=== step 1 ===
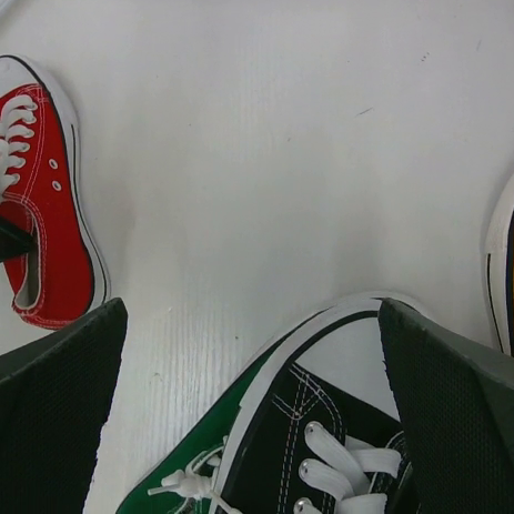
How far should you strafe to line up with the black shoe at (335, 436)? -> Roughly 3.9 cm to the right.
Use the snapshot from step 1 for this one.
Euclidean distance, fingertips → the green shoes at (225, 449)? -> Estimated at 11.3 cm.
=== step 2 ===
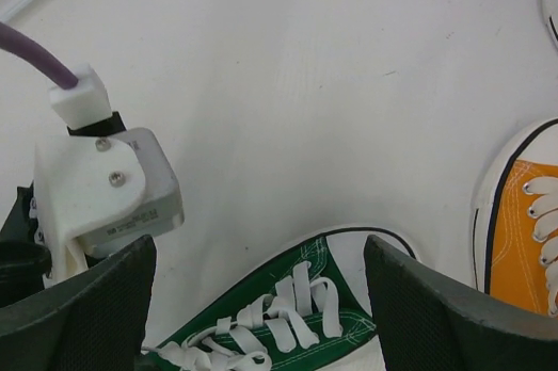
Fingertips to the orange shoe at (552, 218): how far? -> Close to 22.4 cm.
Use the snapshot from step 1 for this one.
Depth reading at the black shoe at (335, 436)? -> It's roughly 20.0 cm from the lens.
